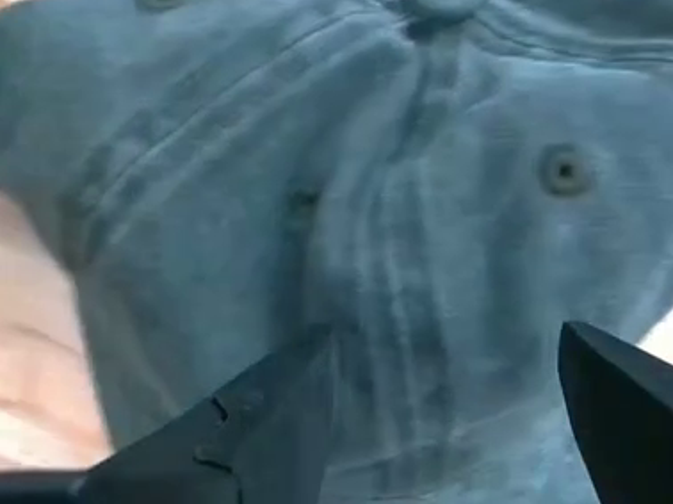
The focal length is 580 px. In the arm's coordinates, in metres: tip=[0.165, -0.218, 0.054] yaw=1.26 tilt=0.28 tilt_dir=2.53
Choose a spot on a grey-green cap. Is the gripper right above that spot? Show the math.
Grey-green cap: pixel (410, 155)
Spot straight below the gripper: (446, 325)
Offset right in the picture ≈ -0.007 m
Offset up in the picture ≈ 0.035 m
Picture right, in the arm's axes = (cos(yaw), sin(yaw)) = (cos(1.26), sin(1.26)) = (0.306, 0.952)
Picture up, in the arm's axes = (-sin(yaw), cos(yaw)) = (-0.952, 0.306)
Move = offset right × picture right + offset up × picture up = -0.007 × (0.306, 0.952) + 0.035 × (-0.952, 0.306) = (-0.035, 0.004) m
Goal = tip + move = (0.165, -0.218) + (-0.035, 0.004) = (0.130, -0.214) m
Distance to move = √((-0.035)² + 0.004²) = 0.035 m
Lined up (within 0.02 m)? 0.035 ≥ 0.02, so no
